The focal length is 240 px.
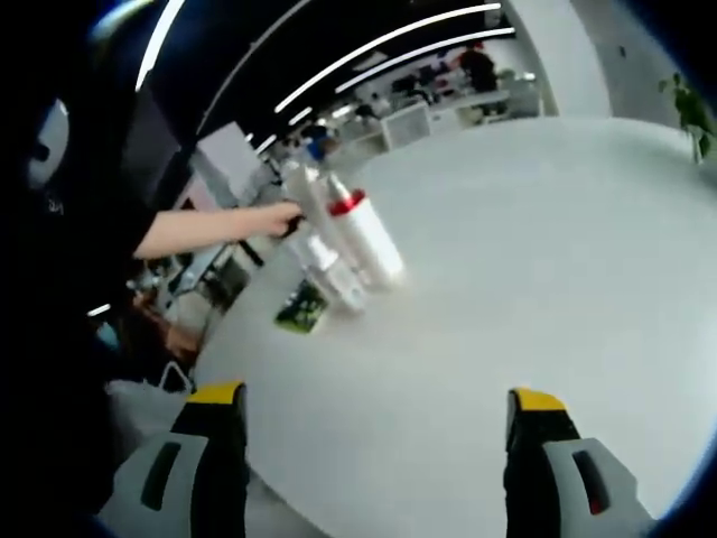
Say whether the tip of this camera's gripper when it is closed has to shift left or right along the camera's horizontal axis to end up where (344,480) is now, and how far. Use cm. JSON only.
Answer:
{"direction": "left", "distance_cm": 3.6}

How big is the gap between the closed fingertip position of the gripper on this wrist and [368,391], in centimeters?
10.1

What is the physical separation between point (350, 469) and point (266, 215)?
0.42m

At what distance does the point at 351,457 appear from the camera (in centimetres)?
16.6

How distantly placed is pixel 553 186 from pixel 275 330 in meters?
0.53

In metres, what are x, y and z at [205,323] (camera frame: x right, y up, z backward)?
(-1.215, -0.313, -1.399)

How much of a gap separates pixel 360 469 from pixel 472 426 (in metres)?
0.10

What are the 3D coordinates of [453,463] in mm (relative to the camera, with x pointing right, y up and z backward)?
(59, -135, -130)

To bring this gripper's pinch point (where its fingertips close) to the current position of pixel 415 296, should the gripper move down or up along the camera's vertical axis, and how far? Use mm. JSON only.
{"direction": "up", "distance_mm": 36}

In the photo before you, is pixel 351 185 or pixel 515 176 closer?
pixel 515 176

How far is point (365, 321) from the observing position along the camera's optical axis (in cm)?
28.6

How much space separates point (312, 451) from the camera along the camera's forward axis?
18.5cm

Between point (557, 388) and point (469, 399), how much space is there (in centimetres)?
7.4

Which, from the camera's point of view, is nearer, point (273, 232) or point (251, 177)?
point (273, 232)

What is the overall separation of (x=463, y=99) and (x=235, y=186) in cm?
384.2

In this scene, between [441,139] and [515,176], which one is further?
[441,139]

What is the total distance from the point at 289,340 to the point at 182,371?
148.0cm

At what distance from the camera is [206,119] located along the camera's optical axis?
2.71 meters

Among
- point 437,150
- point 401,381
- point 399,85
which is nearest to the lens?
point 401,381

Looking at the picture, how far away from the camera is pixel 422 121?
1.53 metres

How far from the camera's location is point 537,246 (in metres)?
0.23

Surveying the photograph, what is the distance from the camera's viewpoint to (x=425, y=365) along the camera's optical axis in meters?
0.20

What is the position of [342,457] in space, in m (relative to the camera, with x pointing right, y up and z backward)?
(-0.027, -0.160, -0.169)

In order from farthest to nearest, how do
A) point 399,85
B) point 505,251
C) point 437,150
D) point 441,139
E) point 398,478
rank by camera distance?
1. point 399,85
2. point 441,139
3. point 437,150
4. point 505,251
5. point 398,478

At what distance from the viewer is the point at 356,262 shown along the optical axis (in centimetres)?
30.3

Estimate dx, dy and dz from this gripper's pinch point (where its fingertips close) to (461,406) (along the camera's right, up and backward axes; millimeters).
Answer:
(59, -45, -34)

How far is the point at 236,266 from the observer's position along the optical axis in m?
1.89
